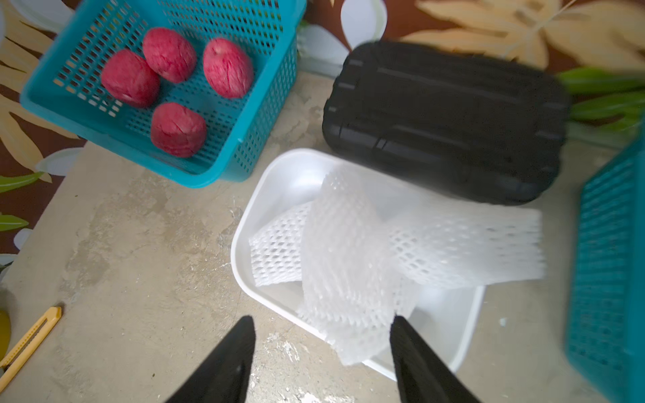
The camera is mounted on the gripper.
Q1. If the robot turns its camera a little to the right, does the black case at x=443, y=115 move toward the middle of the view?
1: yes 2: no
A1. 1

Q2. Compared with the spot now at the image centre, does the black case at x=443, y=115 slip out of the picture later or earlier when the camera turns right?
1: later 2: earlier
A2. 1

